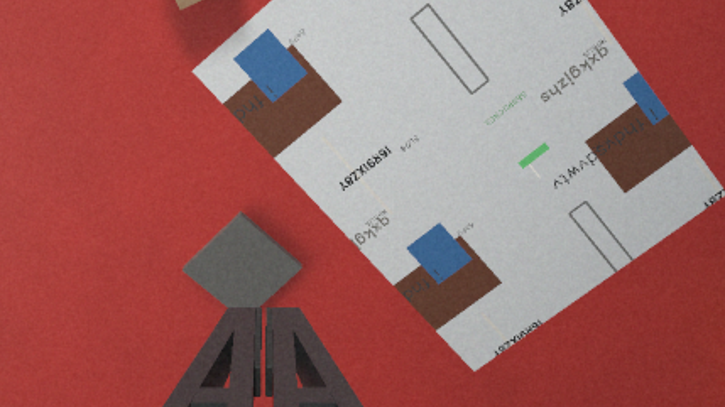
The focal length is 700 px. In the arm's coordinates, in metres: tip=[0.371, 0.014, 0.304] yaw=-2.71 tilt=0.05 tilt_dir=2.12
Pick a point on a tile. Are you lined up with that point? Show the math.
Tile: pixel (242, 264)
Spot straight below the gripper: (262, 23)
Offset right in the image ≈ -0.012 m
Offset up in the image ≈ -0.161 m
Image right, in the arm's axes = (cos(yaw), sin(yaw)) = (cos(-2.71), sin(-2.71)) = (-0.908, -0.418)
Image up, in the arm's axes = (-sin(yaw), cos(yaw)) = (0.418, -0.908)
Move = offset right * image right + offset up * image up = -0.012 * (-0.908, -0.418) + (-0.161) * (0.418, -0.908) = (-0.056, 0.151) m
Target = tip + move = (0.371, 0.014) + (-0.056, 0.151) = (0.315, 0.165) m
Distance to move = sqrt((-0.056)^2 + 0.151^2) = 0.161 m
Lined up (within 0.02 m)? 0.161 >= 0.02, so no
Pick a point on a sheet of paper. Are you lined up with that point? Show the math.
Sheet of paper: pixel (462, 110)
Spot straight below the gripper: (262, 23)
Offset right in the image ≈ 0.127 m
Offset up in the image ≈ -0.053 m
Image right, in the arm's axes = (cos(yaw), sin(yaw)) = (cos(-2.71), sin(-2.71)) = (-0.908, -0.418)
Image up, in the arm's axes = (-sin(yaw), cos(yaw)) = (0.418, -0.908)
Move = offset right * image right + offset up * image up = 0.127 * (-0.908, -0.418) + (-0.053) * (0.418, -0.908) = (-0.137, -0.005) m
Target = tip + move = (0.371, 0.014) + (-0.137, -0.005) = (0.234, 0.009) m
Distance to move = sqrt((-0.137)^2 + (-0.005)^2) = 0.137 m
Lined up (within 0.02 m)? 0.137 >= 0.02, so no
